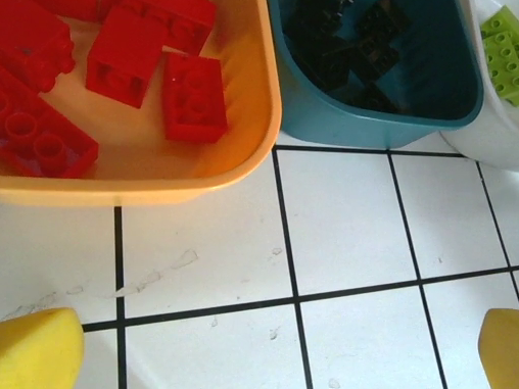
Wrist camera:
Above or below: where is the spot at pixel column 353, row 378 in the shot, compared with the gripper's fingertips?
The spot at pixel column 353, row 378 appears below the gripper's fingertips in the shot.
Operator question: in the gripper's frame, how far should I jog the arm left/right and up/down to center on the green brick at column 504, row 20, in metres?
The gripper should go 0.225 m to the right and 0.038 m up.
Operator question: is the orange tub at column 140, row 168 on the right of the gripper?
no
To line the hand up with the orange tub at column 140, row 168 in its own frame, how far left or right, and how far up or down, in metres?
The in-plane displacement from the gripper axis to the orange tub at column 140, row 168 amounts to 0.077 m to the left and 0.023 m down.
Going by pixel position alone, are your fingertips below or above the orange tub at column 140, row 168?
The fingertips appear below the orange tub at column 140, row 168 in the picture.
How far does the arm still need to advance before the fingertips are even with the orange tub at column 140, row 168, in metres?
Estimated 0.137 m.
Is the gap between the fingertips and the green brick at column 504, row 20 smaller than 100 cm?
yes
